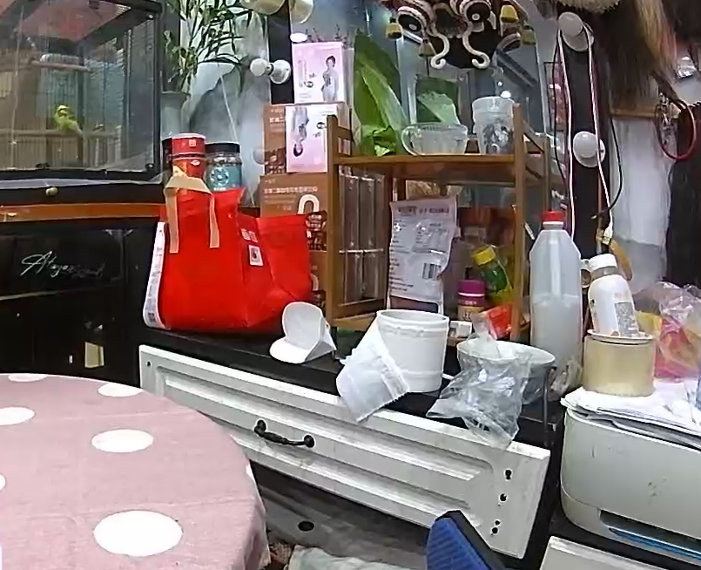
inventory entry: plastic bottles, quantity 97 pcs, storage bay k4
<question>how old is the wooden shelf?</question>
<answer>i can't tell how old the shelf is just from the photo.</answer>
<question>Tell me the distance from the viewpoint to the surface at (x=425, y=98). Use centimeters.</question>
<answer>113.1 cm or so.</answer>
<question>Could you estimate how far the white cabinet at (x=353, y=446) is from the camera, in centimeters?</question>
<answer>71.8 cm.</answer>
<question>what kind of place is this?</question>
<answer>it looks like a cluttered indoor room with a dark countertop full of household items and a round table nearby.</answer>
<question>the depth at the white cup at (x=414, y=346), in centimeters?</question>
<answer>It's about 67.9 cm away.</answer>
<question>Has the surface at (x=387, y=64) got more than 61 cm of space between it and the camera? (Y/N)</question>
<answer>Y</answer>
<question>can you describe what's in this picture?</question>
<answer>a crowded counter holds a red bag, a wooden shelf, white containers and bottles, with a polka dot tablecloth in front, a birdcage on the left and a white printer on the right.</answer>
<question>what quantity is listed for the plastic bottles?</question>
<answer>97 pcs</answer>
